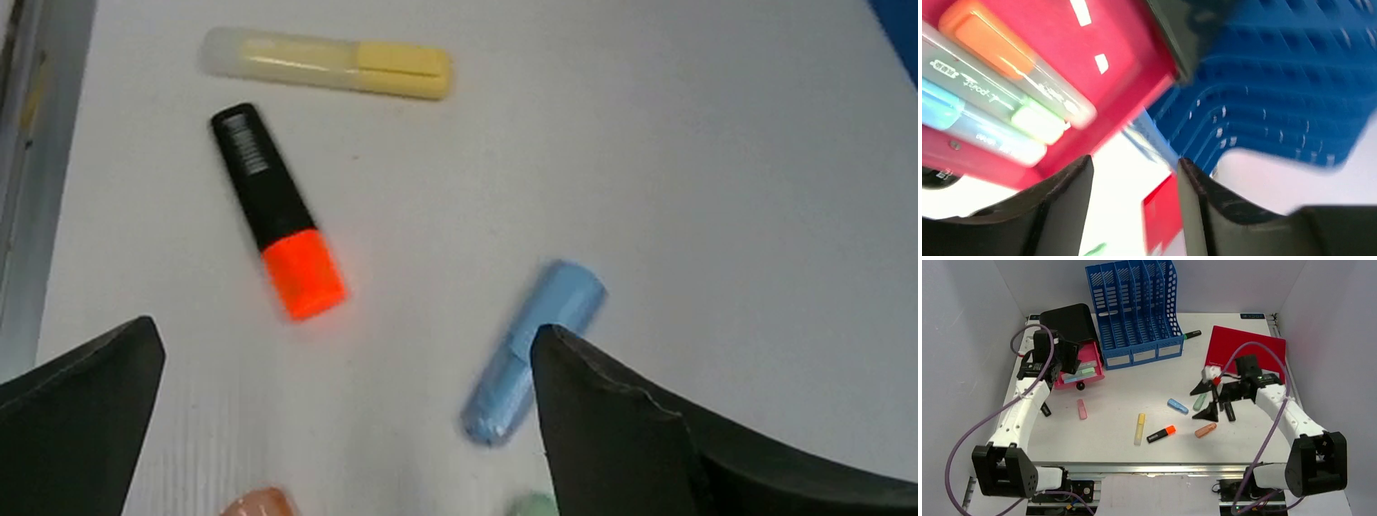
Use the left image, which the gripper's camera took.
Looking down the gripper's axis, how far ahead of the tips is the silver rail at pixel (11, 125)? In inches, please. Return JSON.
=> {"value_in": 7.4}
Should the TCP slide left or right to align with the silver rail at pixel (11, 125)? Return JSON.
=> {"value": "left"}
